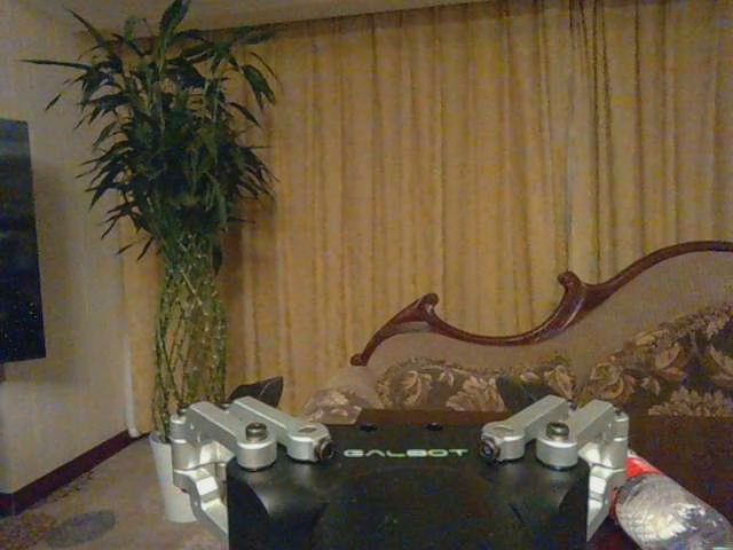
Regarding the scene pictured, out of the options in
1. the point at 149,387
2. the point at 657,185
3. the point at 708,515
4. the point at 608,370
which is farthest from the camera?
the point at 149,387

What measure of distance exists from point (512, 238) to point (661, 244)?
2.332 feet

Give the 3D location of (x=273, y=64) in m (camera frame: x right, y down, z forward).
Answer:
(-0.523, -1.185, 2.460)

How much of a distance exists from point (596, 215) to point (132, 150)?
84.59 inches

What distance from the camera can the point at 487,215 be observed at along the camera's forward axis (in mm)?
2352

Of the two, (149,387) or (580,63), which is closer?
(580,63)

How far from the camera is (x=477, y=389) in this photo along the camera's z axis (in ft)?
5.276

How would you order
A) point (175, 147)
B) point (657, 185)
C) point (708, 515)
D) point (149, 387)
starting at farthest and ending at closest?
point (149, 387) > point (657, 185) > point (175, 147) > point (708, 515)

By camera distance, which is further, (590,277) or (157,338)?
(590,277)

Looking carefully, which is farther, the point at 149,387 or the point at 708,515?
the point at 149,387

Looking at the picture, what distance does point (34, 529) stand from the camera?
1.848 m

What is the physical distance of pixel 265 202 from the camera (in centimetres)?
248.4

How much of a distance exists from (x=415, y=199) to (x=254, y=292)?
102.4cm

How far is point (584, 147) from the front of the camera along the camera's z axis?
2.255m

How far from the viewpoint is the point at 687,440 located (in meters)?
0.589

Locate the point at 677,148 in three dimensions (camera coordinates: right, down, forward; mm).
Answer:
(1532, -655, 2212)

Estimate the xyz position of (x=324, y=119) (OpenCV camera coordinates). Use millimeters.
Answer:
(-237, -872, 2437)

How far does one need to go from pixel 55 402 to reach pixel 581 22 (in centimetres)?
321.8

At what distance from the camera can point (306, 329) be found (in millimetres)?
2535

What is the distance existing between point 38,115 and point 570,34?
2624 mm

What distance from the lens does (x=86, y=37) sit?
7.872 ft

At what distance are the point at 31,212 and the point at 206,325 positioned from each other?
81.3cm

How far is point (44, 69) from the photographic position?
84.24 inches
